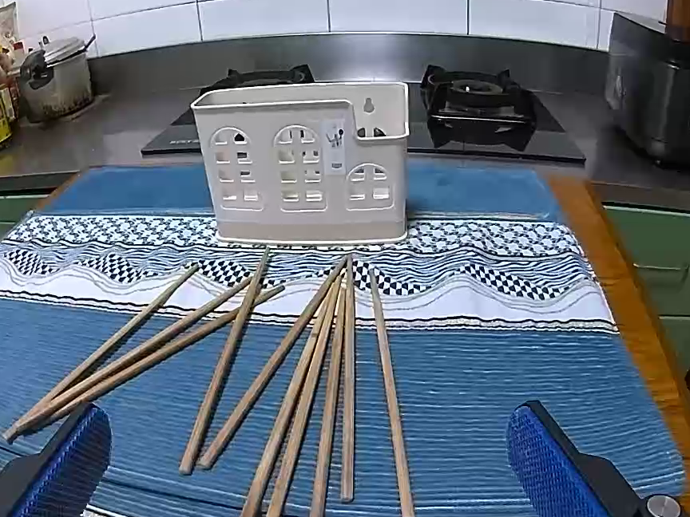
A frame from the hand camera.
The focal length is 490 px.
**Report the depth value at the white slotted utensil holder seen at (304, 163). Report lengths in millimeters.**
Somewhere near 434 millimeters.

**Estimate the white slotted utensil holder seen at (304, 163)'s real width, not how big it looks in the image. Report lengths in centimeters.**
Roughly 18.8 centimeters.

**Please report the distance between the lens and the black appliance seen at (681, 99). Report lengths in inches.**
22.7 inches from the camera.

